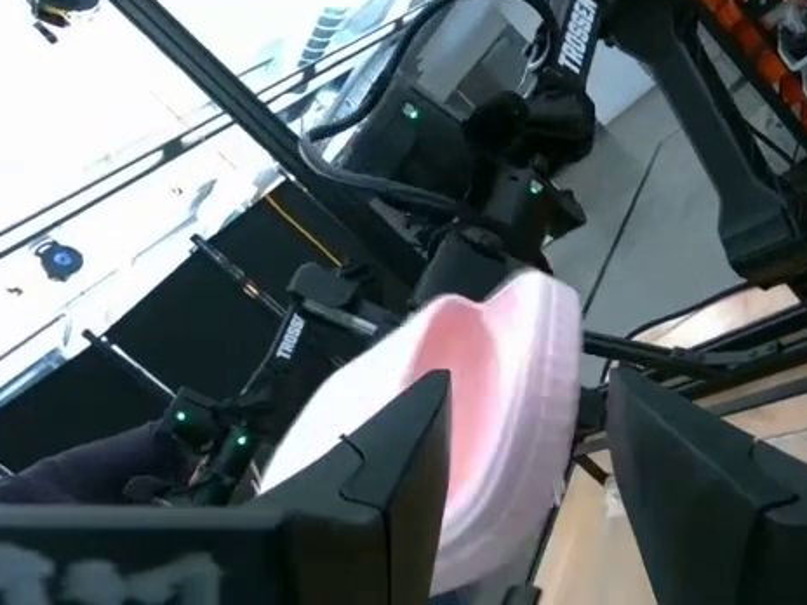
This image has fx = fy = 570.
How far must I push the gripper forward so the fingertips line up with the pale pink sandal? Answer: About 5.6 cm.
